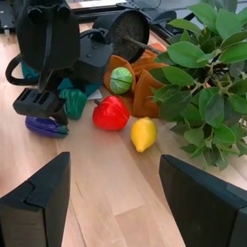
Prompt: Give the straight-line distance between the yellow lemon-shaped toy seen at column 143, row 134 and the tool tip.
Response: It's 10.0 inches.

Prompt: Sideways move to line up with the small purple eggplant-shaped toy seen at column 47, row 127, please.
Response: Probably 3.4 inches left.

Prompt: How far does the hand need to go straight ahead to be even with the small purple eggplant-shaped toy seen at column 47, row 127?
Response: Looks like 9.7 inches.

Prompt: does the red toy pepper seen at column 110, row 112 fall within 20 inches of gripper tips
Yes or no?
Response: yes

